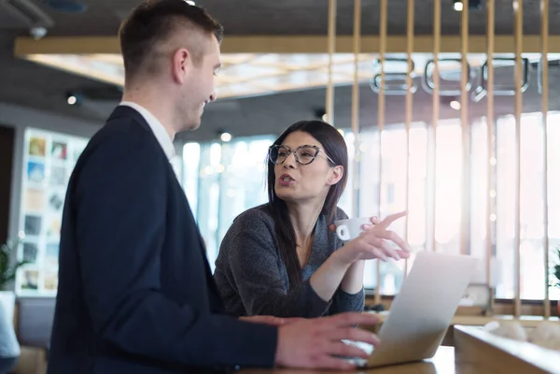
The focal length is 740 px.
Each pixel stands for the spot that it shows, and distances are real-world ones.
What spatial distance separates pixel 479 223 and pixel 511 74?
3.36m

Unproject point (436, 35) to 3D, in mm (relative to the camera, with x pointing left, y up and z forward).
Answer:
(-985, 949, 4684)

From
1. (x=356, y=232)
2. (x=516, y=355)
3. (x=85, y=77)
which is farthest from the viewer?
(x=85, y=77)

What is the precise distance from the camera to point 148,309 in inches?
44.2

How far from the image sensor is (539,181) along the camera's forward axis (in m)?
8.68

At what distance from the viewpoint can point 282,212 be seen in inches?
87.1

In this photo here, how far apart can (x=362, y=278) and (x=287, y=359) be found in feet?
2.58

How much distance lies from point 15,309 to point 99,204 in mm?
5223

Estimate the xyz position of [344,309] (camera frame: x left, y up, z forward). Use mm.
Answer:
(-169, -320, 1937)

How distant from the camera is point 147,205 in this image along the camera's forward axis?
1.18 meters

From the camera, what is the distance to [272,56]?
7.18 m

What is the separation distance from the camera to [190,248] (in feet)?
4.16

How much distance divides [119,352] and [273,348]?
0.83ft

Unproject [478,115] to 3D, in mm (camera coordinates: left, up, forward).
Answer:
(-2434, 876, 9125)

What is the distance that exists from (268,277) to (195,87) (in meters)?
0.66

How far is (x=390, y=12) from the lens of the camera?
628 centimetres

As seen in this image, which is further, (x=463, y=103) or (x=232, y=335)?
(x=463, y=103)

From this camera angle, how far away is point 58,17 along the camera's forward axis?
6.48 meters

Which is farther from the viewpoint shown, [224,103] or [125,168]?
[224,103]

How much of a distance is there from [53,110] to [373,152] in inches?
174

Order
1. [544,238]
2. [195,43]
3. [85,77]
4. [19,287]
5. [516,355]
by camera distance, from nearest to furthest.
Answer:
[516,355]
[195,43]
[544,238]
[85,77]
[19,287]

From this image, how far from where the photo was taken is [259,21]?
664 cm

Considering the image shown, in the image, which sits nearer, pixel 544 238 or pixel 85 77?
pixel 544 238
